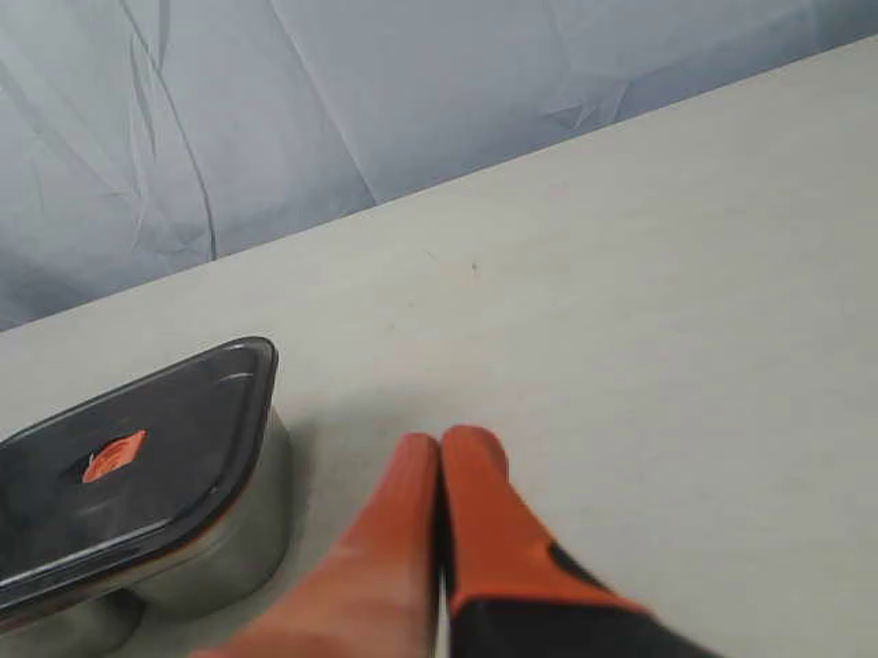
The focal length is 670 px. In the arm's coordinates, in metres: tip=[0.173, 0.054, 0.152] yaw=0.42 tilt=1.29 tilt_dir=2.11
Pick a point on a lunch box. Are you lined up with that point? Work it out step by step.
Lunch box: at (218, 536)
Where the gripper would land if lowered vertically: below the image
Gap right in the image ~ -0.156 m
Gap up in the image ~ 0.108 m
Image right, in the arm's axes = (cos(yaw), sin(yaw)) = (cos(0.42), sin(0.42)) = (0.913, 0.408)
Image up, in the arm's axes = (-sin(yaw), cos(yaw)) = (-0.408, 0.913)
Move = gap right * image right + gap up * image up = -0.156 * (0.913, 0.408) + 0.108 * (-0.408, 0.913) = (-0.186, 0.035) m
New position = tip + move = (0.173, 0.054) + (-0.186, 0.035) = (-0.013, 0.089) m
Distance to move = sqrt((-0.186)**2 + 0.035**2) = 0.189 m
Lined up (within 0.02 m)? 0.189 >= 0.02, so no
